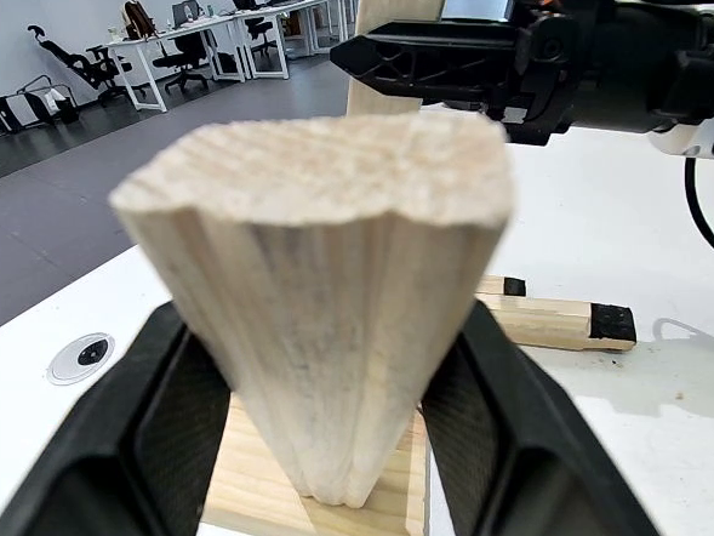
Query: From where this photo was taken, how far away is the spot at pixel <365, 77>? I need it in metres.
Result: 0.172 m
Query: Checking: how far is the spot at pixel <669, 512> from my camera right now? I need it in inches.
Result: 7.3 in
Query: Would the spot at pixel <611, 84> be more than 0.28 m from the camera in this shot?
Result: No
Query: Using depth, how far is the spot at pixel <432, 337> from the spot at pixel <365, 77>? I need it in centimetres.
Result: 15.0 cm
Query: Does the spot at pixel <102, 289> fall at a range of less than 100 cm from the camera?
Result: Yes
